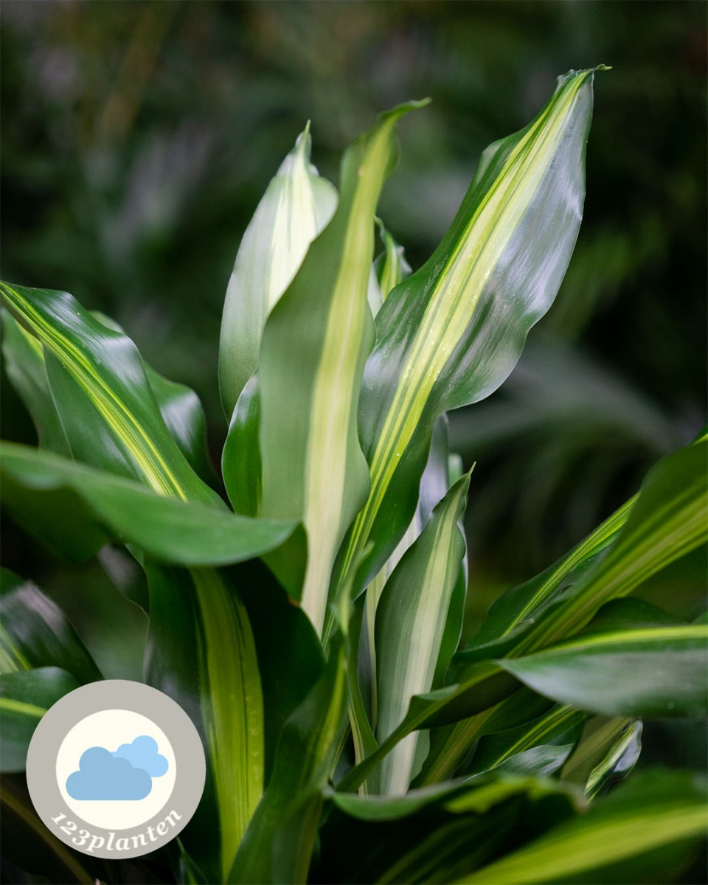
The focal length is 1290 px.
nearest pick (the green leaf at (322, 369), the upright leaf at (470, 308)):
The green leaf.
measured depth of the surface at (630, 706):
18.4 inches.
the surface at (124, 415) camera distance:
22.7 inches.
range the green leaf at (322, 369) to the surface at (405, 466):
3.4 inches.
